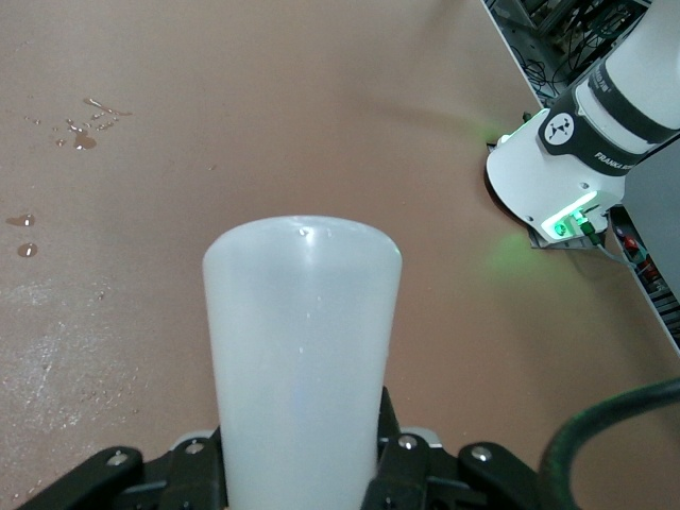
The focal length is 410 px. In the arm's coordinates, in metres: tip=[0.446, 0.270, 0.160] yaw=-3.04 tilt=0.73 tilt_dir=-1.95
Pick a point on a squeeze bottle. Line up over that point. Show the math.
Squeeze bottle: at (302, 350)
Going straight down, the gripper lands at: (315, 406)
Gap right in the image ≈ -0.023 m
Gap up in the image ≈ 0.004 m
Image right, in the arm's axes = (cos(yaw), sin(yaw)) = (cos(-3.04), sin(-3.04)) = (-0.995, -0.101)
Image up, in the arm's axes = (-sin(yaw), cos(yaw)) = (0.101, -0.995)
Move = gap right · image right + gap up · image up = -0.023 · (-0.995, -0.101) + 0.004 · (0.101, -0.995) = (0.023, -0.002) m
Goal = tip + move = (0.446, 0.270) + (0.023, -0.002) = (0.469, 0.268) m
Distance to move = √(0.023² + (-0.002)²) = 0.023 m
Lined up already (within 0.02 m)? 0.023 ≥ 0.02, so no
